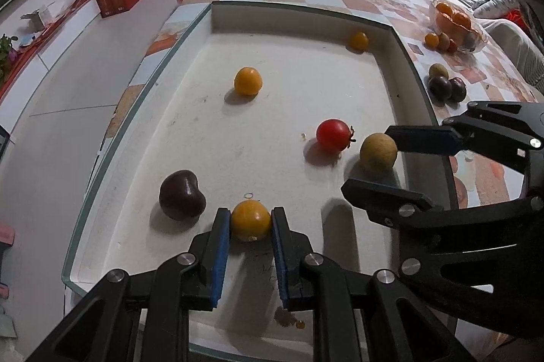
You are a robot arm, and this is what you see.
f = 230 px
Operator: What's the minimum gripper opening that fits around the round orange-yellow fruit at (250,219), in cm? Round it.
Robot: 2
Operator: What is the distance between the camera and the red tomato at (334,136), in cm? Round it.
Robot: 14
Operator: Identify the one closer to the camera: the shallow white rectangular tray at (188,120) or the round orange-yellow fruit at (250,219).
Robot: round orange-yellow fruit
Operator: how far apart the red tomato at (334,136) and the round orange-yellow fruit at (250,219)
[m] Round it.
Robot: 0.07
